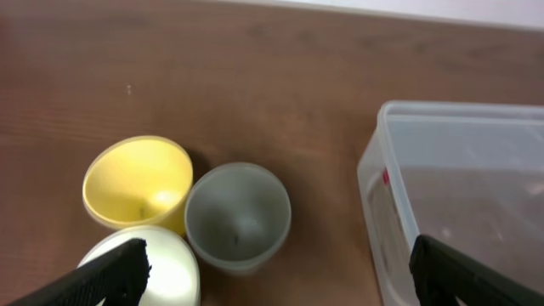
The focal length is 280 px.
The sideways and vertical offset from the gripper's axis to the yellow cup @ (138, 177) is 125 mm to the left and 60 mm down.
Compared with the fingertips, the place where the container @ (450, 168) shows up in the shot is higher.
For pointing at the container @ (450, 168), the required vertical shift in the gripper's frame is down.
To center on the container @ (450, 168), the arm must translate right.
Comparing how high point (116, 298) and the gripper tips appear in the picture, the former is lower.
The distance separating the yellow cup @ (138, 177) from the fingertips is 203 mm.
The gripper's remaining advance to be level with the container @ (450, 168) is 229 mm.
